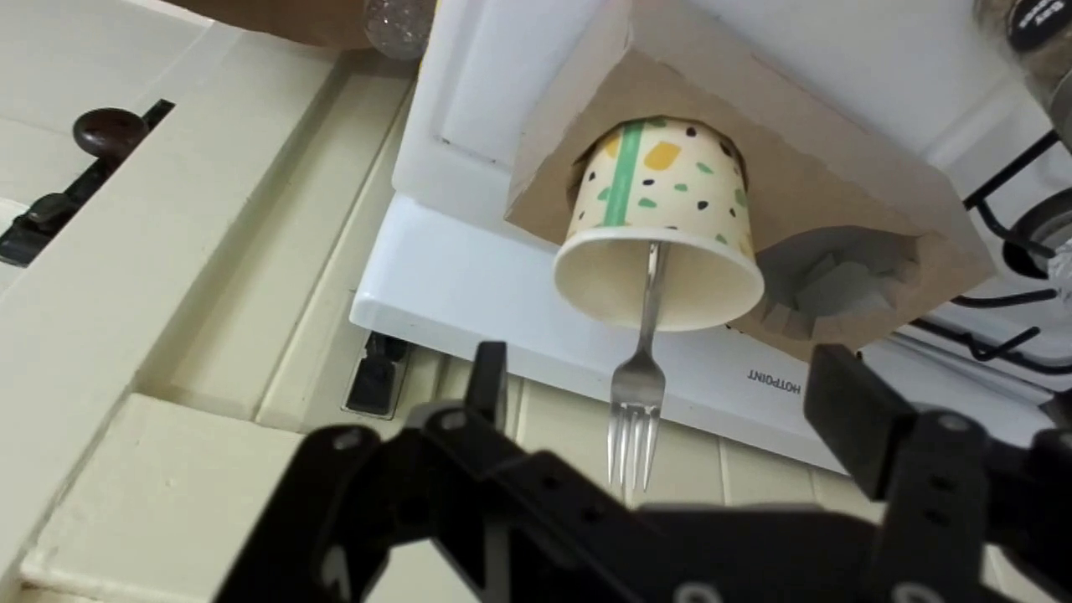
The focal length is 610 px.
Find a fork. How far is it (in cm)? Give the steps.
Position in the image: (638, 379)
Opposite edges: (616, 369), (663, 372)
Size in the image = √((663 − 616)² + (372 − 369)²) = 47 px
True size ≈ 2.2 cm
Distance from the camera = focal length × true size ÷ size in the image = 610 × 2.2 ÷ 47 = 28.6 cm
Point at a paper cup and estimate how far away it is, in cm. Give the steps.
Position in the image: (664, 187)
Opposite edges: (570, 224), (749, 224)
Size in the image = 749 − 570 = 179 px
True size ≈ 7.2 cm
Distance from the camera = focal length × true size ÷ size in the image = 610 × 7.2 ÷ 179 = 24.5 cm
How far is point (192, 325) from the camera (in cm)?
40.1
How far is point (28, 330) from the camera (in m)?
0.352
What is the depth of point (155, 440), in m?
0.337
